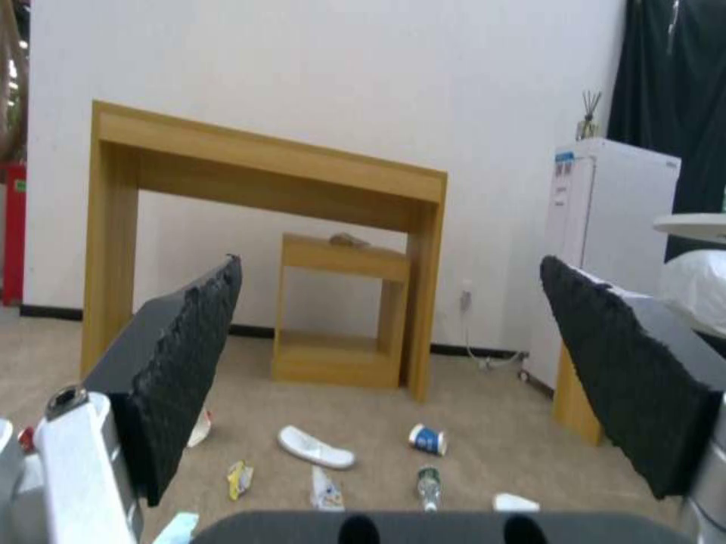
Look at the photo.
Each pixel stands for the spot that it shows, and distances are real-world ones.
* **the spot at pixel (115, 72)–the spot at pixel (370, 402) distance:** 6 ft
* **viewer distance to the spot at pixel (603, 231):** 6 ft
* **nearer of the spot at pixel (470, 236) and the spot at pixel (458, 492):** The spot at pixel (458, 492)
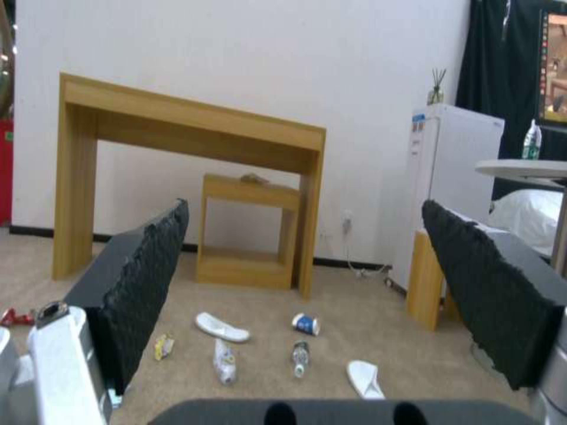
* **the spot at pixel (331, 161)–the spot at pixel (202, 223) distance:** 4 ft
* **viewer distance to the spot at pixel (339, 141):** 8 ft
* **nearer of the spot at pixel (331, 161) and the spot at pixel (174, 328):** The spot at pixel (174, 328)
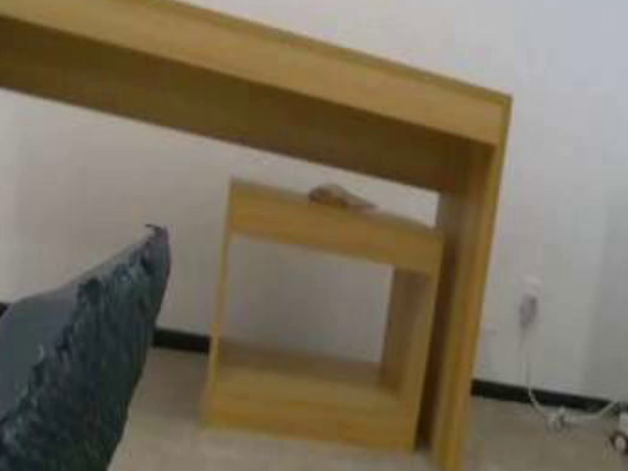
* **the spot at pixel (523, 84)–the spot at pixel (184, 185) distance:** 4 ft
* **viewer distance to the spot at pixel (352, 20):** 7 ft
